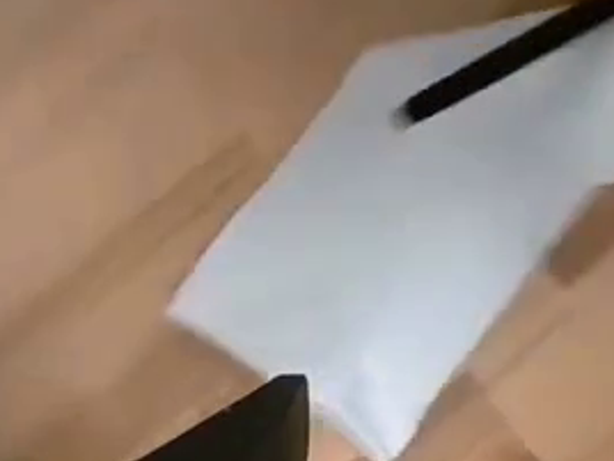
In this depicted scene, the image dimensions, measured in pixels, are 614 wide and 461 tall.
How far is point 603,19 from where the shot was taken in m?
0.21

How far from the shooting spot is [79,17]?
23.4cm

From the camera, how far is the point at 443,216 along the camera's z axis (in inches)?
8.86

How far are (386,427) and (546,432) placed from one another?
0.05 metres

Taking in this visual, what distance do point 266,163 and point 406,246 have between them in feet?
0.16

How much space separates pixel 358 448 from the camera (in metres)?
0.24

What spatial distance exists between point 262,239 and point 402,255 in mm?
43

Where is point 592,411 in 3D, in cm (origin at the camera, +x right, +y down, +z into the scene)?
(9.6, 6.1, 23.5)

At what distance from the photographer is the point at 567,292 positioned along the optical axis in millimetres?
232

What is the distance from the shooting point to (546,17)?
22.1 centimetres

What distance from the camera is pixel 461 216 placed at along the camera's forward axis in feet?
0.74

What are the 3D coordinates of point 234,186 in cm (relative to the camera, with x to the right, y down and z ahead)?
(-2.1, -1.3, 23.3)

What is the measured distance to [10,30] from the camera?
0.772ft

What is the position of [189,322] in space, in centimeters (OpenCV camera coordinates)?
(-3.6, 2.9, 23.6)

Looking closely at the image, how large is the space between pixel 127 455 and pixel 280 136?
111 millimetres

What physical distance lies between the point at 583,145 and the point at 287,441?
16.3cm

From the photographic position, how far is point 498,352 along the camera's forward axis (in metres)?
0.23

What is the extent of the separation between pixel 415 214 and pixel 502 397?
2.70 inches
